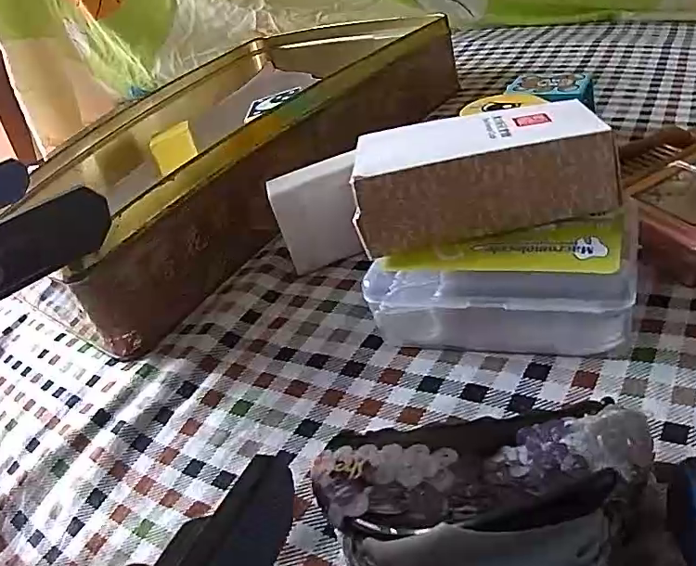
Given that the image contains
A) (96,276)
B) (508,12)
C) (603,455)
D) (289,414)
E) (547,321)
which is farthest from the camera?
(508,12)

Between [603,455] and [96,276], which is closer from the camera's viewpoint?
[603,455]

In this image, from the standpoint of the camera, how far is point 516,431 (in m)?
0.102

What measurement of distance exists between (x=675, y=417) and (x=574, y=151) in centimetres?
7.7

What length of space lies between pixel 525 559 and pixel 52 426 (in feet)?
0.609

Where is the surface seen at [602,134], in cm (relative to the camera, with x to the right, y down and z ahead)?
(6.8, -4.2, 14.2)

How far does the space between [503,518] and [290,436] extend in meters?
0.081

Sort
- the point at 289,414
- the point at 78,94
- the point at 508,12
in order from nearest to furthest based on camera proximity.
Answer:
the point at 289,414, the point at 508,12, the point at 78,94

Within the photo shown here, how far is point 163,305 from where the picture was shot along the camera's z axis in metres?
0.220

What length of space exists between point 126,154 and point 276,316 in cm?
25.6

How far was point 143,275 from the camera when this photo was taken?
21.0cm

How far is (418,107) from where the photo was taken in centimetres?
32.8

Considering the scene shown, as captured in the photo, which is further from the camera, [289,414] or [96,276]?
[96,276]

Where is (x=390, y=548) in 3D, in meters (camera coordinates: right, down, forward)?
(0.005, 0.044, 0.088)

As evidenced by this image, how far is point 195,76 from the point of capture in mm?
424

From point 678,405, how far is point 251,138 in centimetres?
19.3

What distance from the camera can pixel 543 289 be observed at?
0.142 metres

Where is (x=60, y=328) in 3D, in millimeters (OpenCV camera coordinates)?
(-145, 20, 259)

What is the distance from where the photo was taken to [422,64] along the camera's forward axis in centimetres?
32.3

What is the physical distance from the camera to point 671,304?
0.495 feet

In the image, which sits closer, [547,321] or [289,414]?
[547,321]

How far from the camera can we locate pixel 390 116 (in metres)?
0.308

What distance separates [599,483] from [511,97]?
19.3 cm
